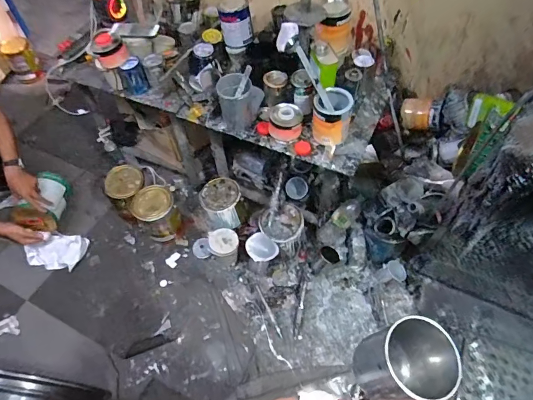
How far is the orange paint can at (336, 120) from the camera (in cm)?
109.2
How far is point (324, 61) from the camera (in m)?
1.071
